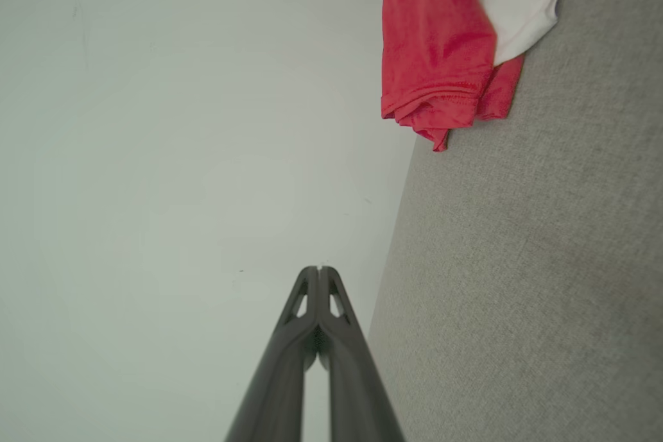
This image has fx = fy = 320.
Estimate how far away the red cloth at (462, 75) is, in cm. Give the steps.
True size ~ 8.5 cm
Edges: (382, 75), (518, 75)
Size in pixels = 518 - 382 = 136 px
Distance from the camera = focal length * true size / size in pixels = 320 * 8.5 / 136 = 20.0 cm
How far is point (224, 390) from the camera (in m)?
0.484
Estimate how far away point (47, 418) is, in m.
0.574
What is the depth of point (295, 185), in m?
0.392
